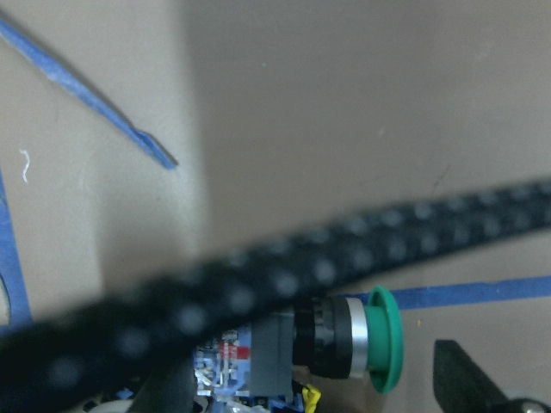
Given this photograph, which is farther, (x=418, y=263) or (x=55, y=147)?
(x=418, y=263)

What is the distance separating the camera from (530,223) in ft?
0.56

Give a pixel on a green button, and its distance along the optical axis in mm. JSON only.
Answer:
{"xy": [379, 340], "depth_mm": 140}

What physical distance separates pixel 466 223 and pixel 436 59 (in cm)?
6.7

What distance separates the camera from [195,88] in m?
0.15

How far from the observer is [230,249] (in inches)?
6.35

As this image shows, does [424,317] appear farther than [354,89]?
Yes

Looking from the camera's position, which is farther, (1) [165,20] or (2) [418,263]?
(2) [418,263]

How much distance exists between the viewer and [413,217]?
0.541 feet

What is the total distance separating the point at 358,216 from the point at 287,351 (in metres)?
0.06

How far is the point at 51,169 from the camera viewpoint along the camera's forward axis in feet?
0.49

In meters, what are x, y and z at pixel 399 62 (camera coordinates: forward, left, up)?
(0.151, -0.046, 0.055)

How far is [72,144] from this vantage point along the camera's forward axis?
0.15 meters

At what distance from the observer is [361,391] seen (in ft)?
0.59

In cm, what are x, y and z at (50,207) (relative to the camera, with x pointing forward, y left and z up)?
(15.2, 8.7, 0.0)

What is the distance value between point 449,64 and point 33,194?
0.545 feet

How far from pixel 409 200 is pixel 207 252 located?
8.5 cm

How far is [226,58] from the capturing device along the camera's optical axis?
146 millimetres
